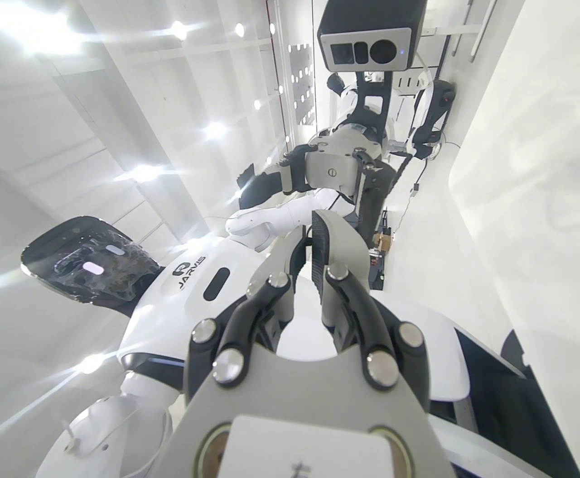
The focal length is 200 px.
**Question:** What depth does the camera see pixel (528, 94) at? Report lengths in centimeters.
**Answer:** around 30.9 cm

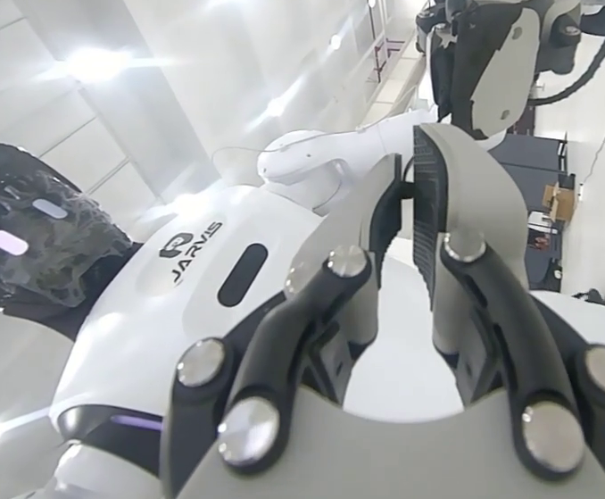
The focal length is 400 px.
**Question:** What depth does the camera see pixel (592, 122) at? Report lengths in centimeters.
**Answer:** around 347.1 cm

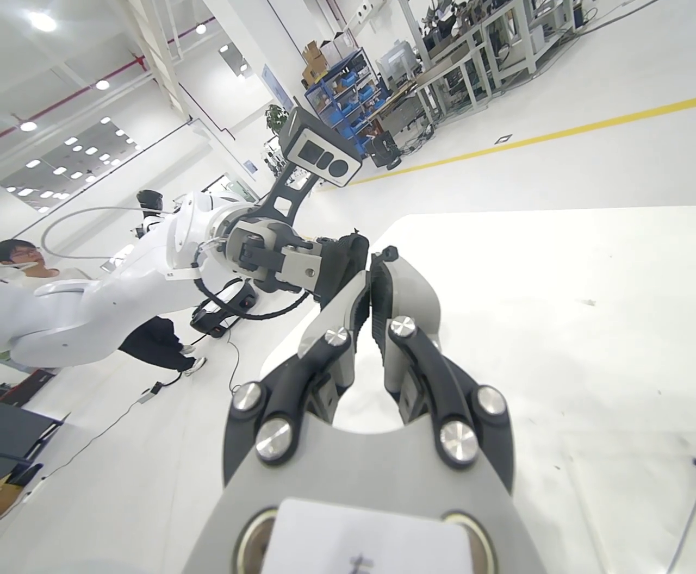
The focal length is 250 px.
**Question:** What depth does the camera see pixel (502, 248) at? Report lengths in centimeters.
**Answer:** around 43.1 cm

